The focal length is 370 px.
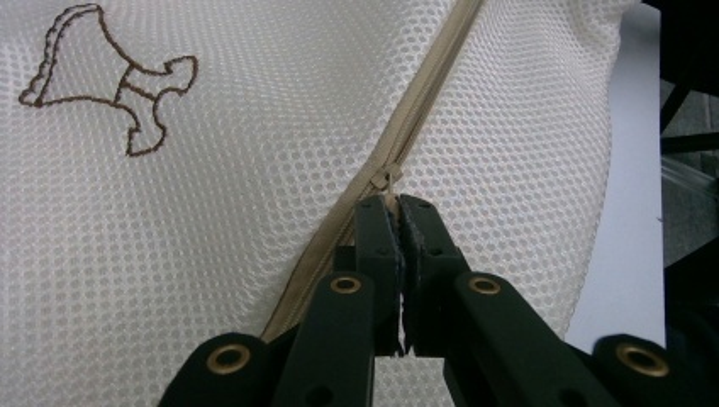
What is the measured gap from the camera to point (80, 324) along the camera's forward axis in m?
0.10

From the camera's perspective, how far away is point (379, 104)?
12.5 cm

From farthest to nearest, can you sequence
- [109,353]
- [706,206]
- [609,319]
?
[706,206], [609,319], [109,353]

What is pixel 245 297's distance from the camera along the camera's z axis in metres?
0.11

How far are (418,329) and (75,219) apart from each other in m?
0.11

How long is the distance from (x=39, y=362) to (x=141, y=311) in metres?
0.03

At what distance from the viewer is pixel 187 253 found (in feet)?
0.38

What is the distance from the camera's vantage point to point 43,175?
12.3 cm

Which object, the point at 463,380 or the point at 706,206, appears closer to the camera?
the point at 463,380

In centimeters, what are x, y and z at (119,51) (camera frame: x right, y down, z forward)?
(-10.6, -6.7, 16.1)

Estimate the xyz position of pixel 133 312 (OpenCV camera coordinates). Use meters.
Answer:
(-0.063, 0.030, 0.101)

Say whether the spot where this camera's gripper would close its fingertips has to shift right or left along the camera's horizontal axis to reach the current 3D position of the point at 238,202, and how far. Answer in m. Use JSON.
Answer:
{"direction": "left", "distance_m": 0.049}

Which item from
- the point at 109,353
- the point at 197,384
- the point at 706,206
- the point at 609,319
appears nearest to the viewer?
the point at 197,384

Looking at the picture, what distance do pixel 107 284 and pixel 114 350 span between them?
2.0 centimetres

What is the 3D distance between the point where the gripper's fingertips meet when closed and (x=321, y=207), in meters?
0.02

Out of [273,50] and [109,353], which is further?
[273,50]

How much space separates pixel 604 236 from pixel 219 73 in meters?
0.19

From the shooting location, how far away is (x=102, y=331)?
9.8 centimetres

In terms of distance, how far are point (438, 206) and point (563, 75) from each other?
0.12 m

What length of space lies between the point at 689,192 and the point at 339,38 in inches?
56.54

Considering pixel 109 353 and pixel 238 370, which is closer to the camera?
pixel 238 370

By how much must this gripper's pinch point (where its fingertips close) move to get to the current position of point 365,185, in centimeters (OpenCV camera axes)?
(-0.8, -1.3, 0.0)

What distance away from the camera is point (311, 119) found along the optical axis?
0.430 feet

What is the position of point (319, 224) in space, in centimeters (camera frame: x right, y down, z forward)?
(-1.2, 0.6, 10.8)

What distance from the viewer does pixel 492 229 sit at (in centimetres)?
12.1

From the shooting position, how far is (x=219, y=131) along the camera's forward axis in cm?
13.6

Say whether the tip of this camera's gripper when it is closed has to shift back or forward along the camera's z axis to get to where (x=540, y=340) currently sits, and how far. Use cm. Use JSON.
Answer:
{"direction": "back", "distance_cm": 5.7}
